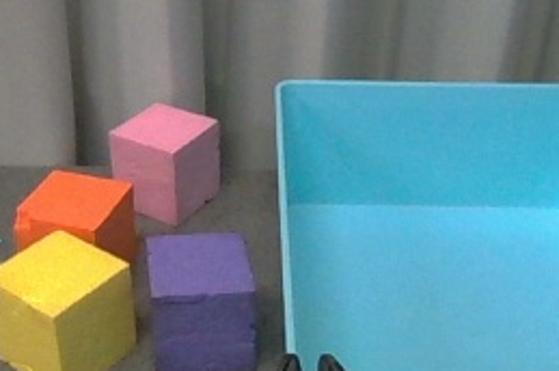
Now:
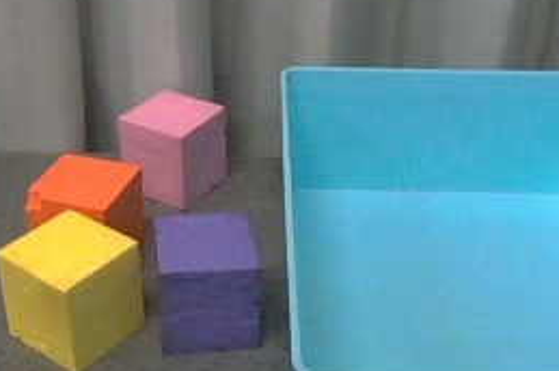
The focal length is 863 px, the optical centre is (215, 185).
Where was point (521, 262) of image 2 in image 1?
[520, 279]
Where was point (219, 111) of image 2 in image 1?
[212, 124]
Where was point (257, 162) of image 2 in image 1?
[252, 175]
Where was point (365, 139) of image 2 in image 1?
[361, 152]
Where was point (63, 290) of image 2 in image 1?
[52, 315]
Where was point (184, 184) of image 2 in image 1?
[177, 200]
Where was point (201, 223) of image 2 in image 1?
[194, 243]
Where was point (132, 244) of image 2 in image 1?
[123, 266]
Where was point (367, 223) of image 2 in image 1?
[364, 239]
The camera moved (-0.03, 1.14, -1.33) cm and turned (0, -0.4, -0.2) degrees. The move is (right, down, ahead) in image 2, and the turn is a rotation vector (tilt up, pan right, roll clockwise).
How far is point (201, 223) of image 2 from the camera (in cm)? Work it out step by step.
In image 1: (194, 243)
Lens distortion: small
Corrected for the turn = (194, 243) rotated by (0, 0.4, 0.2) degrees = (200, 243)
Shift in y = 243 - 223 = 20 px
Pixels from centre = 243 - 185 = 58 px
Depth = (focal length × move down - pixels from centre × move ahead) / shift = (863 × 1.14 - 58 × (-1.33)) / 20 = (983.82 - (-77.14)) / 20 = 1060.96 / 20 = 53.0 cm
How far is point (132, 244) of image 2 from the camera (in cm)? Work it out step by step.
In image 1: (123, 266)
Lens distortion: small
Corrected for the turn = (123, 266) rotated by (0, 0.4, 0.2) degrees = (129, 266)
Shift in y = 266 - 244 = 22 px
Pixels from centre = 266 - 185 = 81 px
Depth = (focal length × move down - pixels from centre × move ahead) / shift = (863 × 1.14 - 81 × (-1.33)) / 22 = (983.82 - (-107.73)) / 22 = 1091.55 / 22 = 49.6 cm
